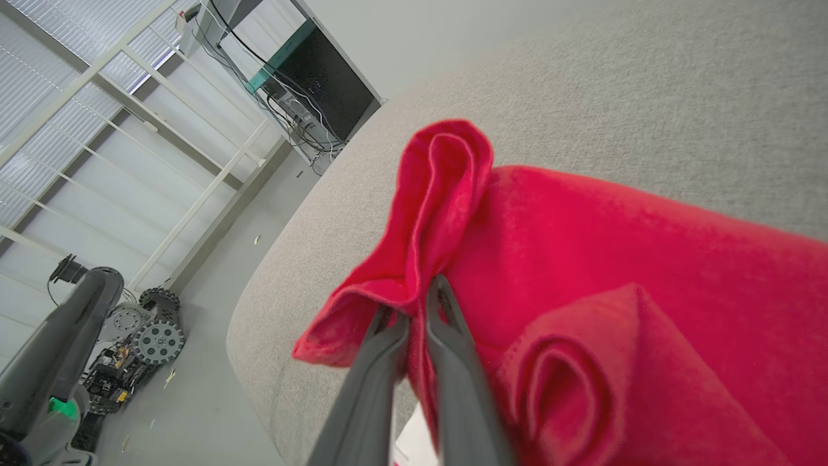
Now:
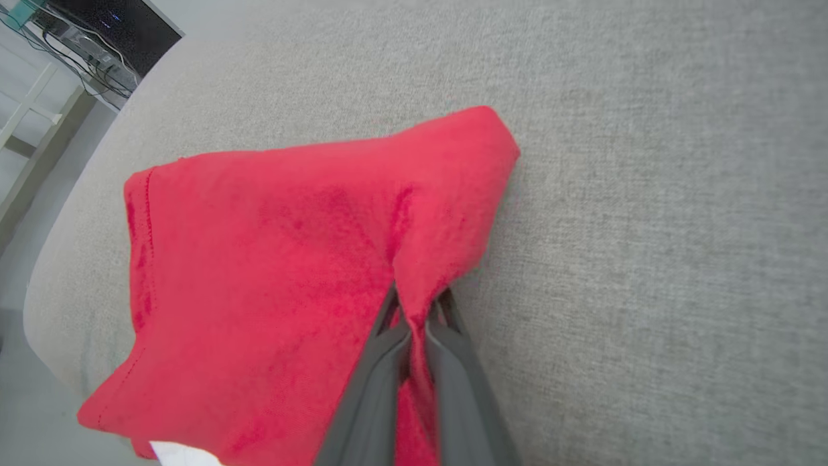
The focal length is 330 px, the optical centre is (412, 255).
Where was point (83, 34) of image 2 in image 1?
[295, 98]
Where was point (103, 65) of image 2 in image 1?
[304, 122]
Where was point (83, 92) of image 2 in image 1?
[284, 143]
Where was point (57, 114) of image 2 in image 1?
[262, 159]
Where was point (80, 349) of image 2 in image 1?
[297, 394]
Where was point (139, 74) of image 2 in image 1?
[334, 129]
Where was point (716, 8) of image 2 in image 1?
out of view
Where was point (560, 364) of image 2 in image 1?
out of view
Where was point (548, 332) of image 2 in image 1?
out of view
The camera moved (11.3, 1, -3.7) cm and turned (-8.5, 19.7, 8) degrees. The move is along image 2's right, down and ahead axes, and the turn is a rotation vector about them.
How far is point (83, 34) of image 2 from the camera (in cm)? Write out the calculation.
Match in image 1: (295, 98)
Lens distortion: too large to triangulate
Depth by eye ≈ 109.4 cm
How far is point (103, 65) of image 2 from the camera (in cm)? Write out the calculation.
Match in image 1: (304, 122)
Lens distortion: too large to triangulate
Depth by eye ≈ 122.9 cm
